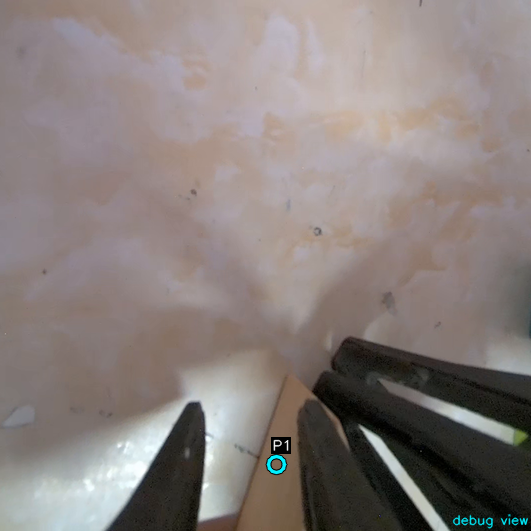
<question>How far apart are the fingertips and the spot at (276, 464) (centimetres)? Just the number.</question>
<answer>2.6</answer>
